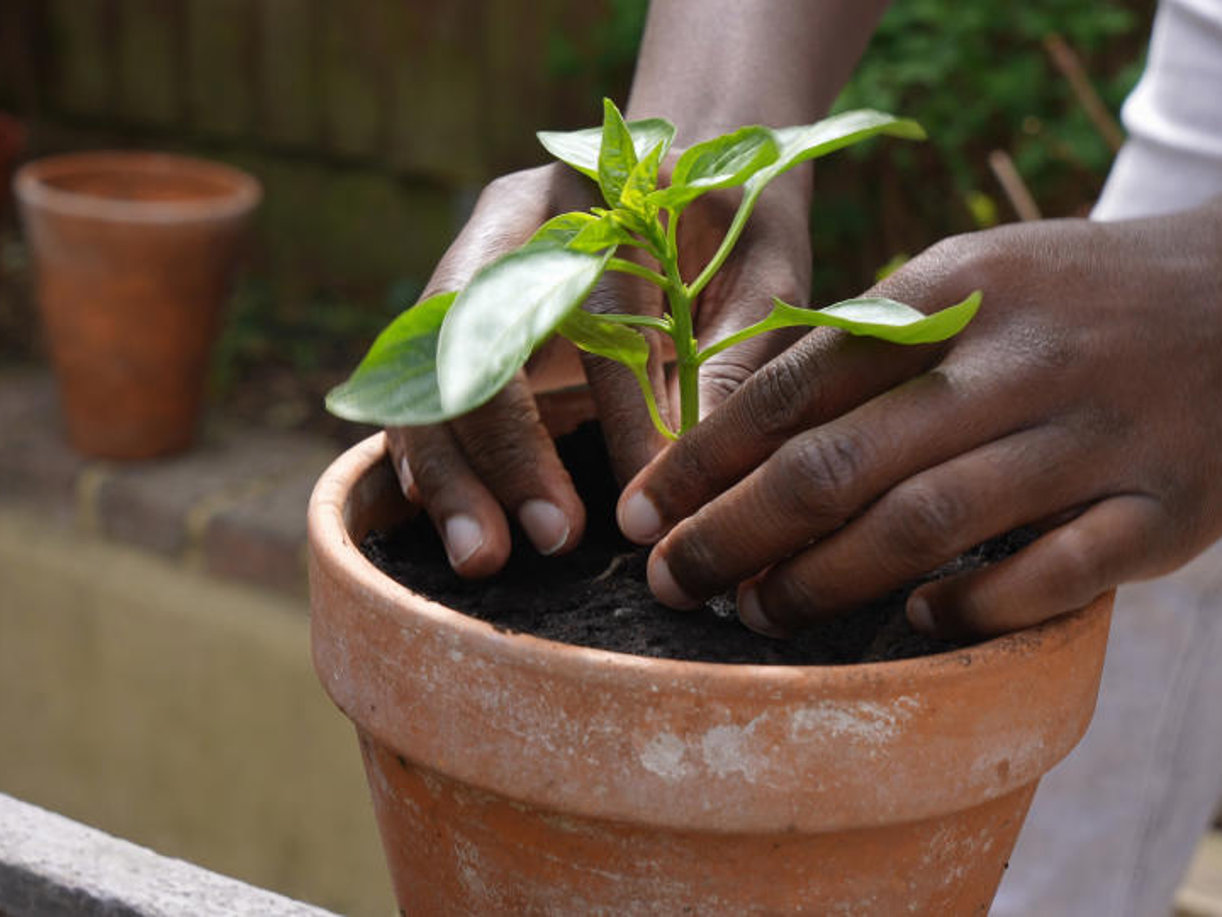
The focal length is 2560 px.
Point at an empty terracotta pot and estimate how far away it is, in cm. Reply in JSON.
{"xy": [131, 289], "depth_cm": 124.4}
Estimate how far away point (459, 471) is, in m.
0.52
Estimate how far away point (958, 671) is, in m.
0.48
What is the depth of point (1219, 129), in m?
0.73
